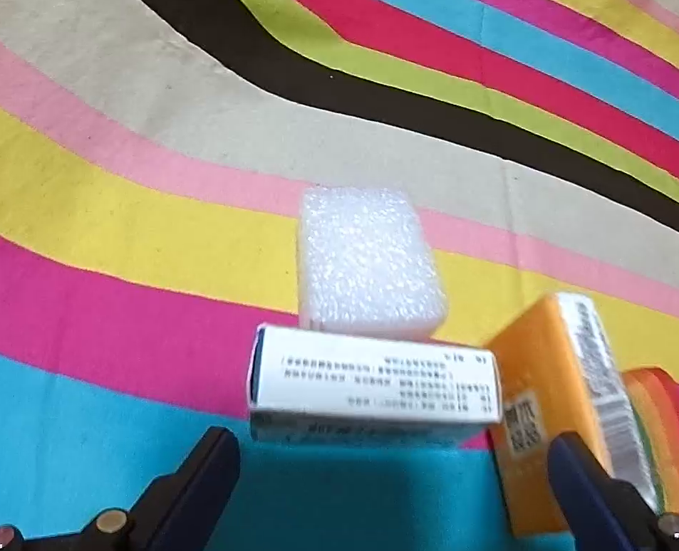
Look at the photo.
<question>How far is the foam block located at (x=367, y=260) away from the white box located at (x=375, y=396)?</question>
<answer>around 0.048 metres</answer>
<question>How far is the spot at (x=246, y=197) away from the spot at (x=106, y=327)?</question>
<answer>around 0.079 metres</answer>
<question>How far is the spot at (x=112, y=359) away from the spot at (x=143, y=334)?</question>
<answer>around 0.015 metres</answer>
